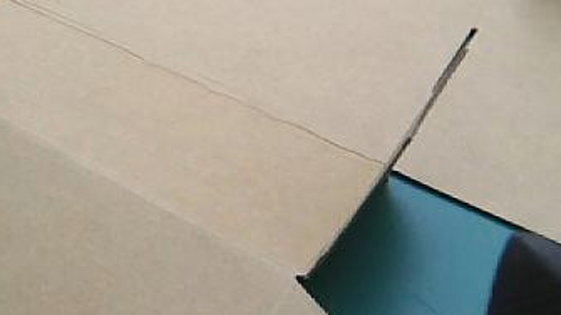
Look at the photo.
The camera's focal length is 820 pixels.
What is the distance between the camera and the box located at column 188, row 39? No need to be exact. Tell me briefly.
=> It's 507 millimeters away.
Looking at the image, how far left or right of the fingertips is the box located at column 188, row 39? No need to be exact. Tell me briefly.
=> 10 millimeters right or so.
